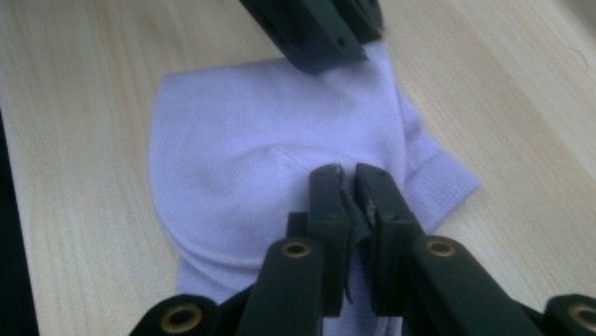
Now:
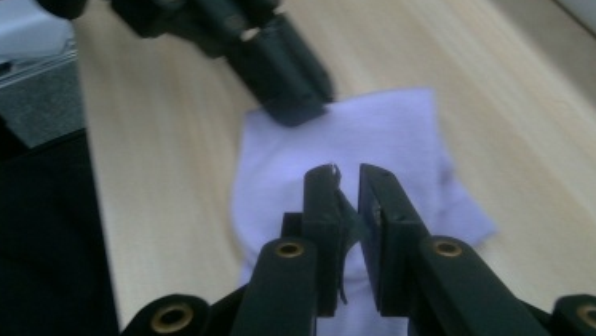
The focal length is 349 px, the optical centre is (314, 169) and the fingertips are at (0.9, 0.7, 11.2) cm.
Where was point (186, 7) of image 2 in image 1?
out of view
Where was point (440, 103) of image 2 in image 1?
[428, 50]
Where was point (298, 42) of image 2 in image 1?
out of view
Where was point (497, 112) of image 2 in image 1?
[495, 61]
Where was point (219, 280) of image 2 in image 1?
[157, 267]
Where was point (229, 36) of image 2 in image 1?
out of view
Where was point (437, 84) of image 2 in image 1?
[425, 26]
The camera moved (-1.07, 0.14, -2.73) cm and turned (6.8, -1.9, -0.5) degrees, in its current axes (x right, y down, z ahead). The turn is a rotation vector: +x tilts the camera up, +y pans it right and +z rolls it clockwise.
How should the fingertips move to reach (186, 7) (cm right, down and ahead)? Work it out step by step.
In image 1: out of view, so can't triangulate
Depth by eye ~ 11.8 cm
Right of the camera = (x - centre x) * depth / focal length = (186 - 314) * 11.8 / 349 = -4.3 cm
Down from the camera = (y - centre y) * depth / focal length = (7 - 169) * 11.8 / 349 = -5.5 cm
From the fingertips = (right, down, depth) - fingertips = (-4.3, -5.5, 11.8) - (0.9, 0.7, 11.2) = (-5.2, -6.2, 0.6) cm
Would the fingertips close on that exact spot? no
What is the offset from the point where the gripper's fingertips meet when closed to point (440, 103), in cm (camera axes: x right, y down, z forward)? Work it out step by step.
In image 1: (428, 50)
Lens distortion: small
Without the rotation = (428, 50) rotated by (-6.8, 1.9, 0.5) degrees = (438, 95)
Disparity in y = 95 - 103 = -8 px, too small to triangulate
Depth by eye ~ 17.4 cm
Right of the camera = (x - centre x) * depth / focal length = (440 - 314) * 17.4 / 349 = 6.3 cm
Down from the camera = (y - centre y) * depth / focal length = (103 - 169) * 17.4 / 349 = -3.3 cm
From the fingertips = (right, down, depth) - fingertips = (6.3, -3.3, 17.4) - (0.9, 0.7, 11.2) = (5.4, -4.0, 6.2) cm
Would the fingertips close on that exact spot? no
